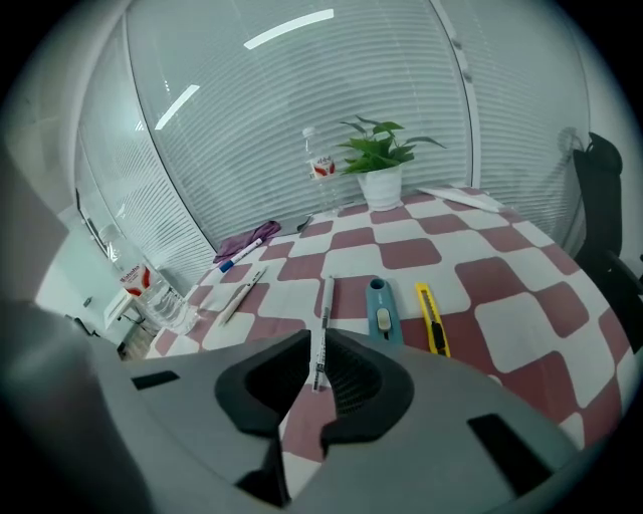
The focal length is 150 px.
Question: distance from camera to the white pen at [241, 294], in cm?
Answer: 24.4 centimeters

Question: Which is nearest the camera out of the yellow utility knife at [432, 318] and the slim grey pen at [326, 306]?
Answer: the yellow utility knife

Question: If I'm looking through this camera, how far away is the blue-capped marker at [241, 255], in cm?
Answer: 38.8 centimeters

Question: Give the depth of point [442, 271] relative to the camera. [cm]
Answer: 16.0 centimeters

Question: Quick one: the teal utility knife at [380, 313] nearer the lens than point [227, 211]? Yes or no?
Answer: yes

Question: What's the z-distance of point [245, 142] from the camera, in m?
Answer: 0.396 meters

